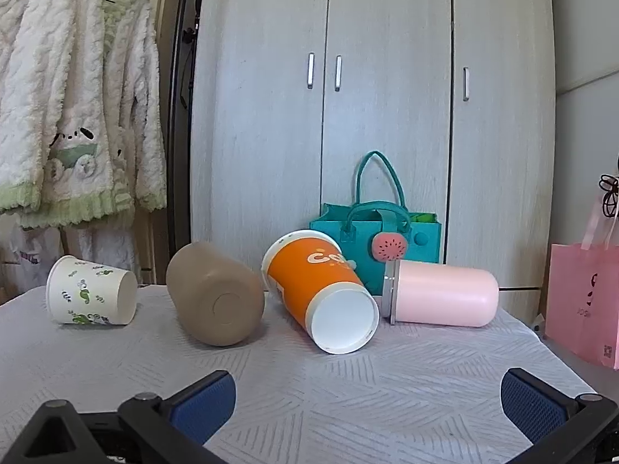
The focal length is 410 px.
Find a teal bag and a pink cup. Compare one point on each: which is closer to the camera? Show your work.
Teal bag: pixel (361, 250), depth ~ 90.2 cm
Pink cup: pixel (441, 294), depth ~ 38.5 cm
Compare the depths: 38.5 < 90.2
Answer: pink cup
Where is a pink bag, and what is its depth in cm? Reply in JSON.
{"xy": [595, 304], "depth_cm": 83.3}
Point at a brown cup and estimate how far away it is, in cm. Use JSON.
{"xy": [214, 300], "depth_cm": 30.6}
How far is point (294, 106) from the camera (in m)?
0.99
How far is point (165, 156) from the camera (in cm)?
96.4
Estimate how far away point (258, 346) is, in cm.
33.0
